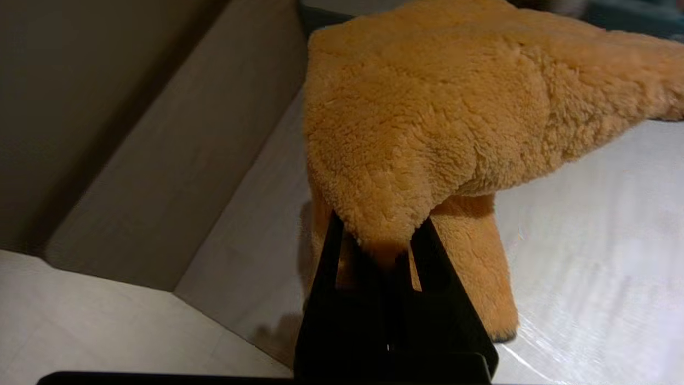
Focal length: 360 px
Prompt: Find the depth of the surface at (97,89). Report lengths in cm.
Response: 26.5cm

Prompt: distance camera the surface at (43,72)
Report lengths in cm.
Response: 23.1cm

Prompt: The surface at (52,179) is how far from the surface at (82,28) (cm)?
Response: 10.8cm

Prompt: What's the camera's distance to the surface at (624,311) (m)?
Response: 0.298m

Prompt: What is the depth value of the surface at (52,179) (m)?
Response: 0.257m

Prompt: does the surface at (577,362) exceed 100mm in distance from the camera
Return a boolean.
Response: True

